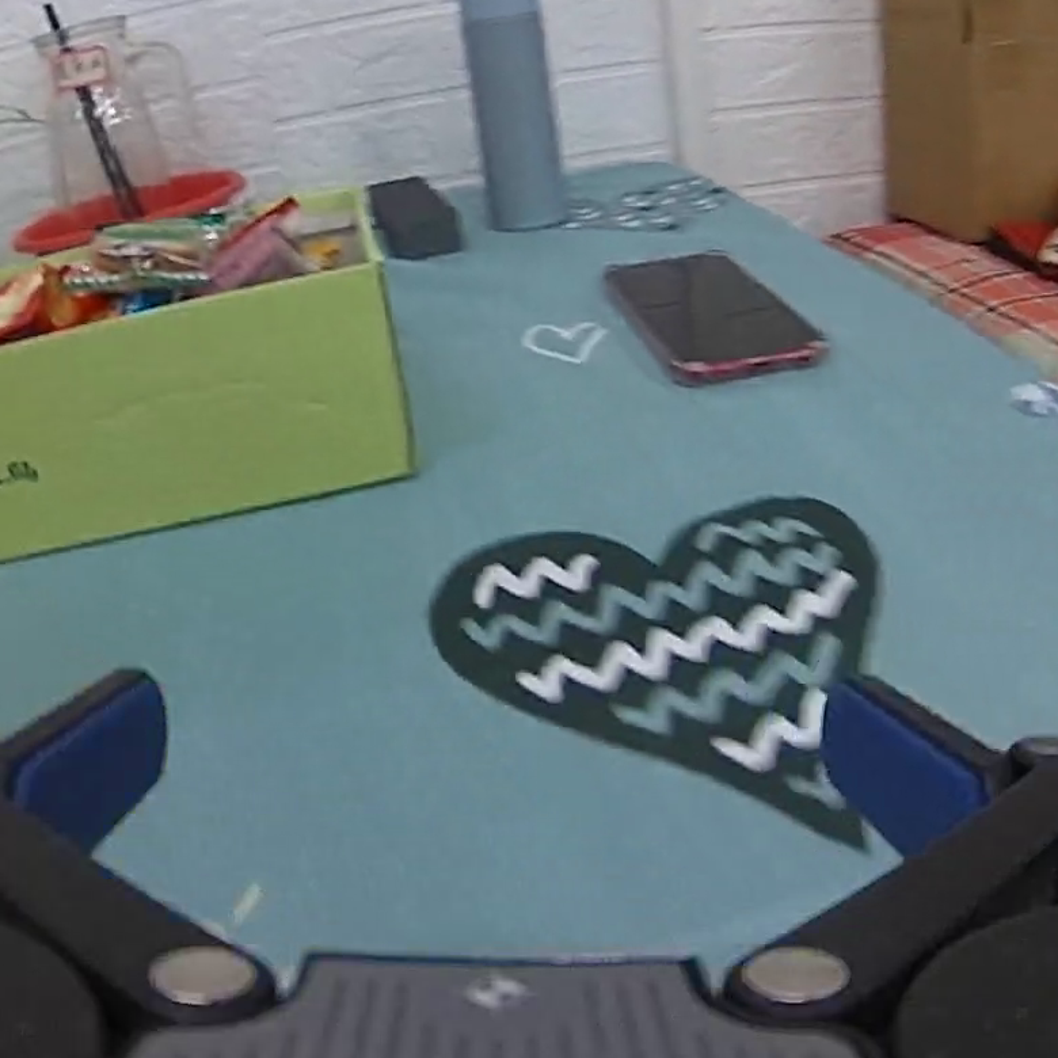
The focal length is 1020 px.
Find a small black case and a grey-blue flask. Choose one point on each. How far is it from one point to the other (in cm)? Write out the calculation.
Small black case: pixel (415, 217), depth ≈ 70.0 cm
Grey-blue flask: pixel (507, 105), depth ≈ 69.1 cm
Offset in the image plane ≈ 10.3 cm
Depth offset = 70.0 - 69.1 = 0.9 cm
Total distance = sqrt(offset in the image plane^2 + depth offset^2) = sqrt(10.3^2 + 0.9^2) = 10.3 cm
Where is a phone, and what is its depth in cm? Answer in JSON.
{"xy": [711, 319], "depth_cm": 49.9}
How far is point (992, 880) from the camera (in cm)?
6.5
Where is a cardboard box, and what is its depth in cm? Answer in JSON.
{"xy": [1016, 77], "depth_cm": 75.0}
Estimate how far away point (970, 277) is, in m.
0.742
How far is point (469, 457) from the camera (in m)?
0.421
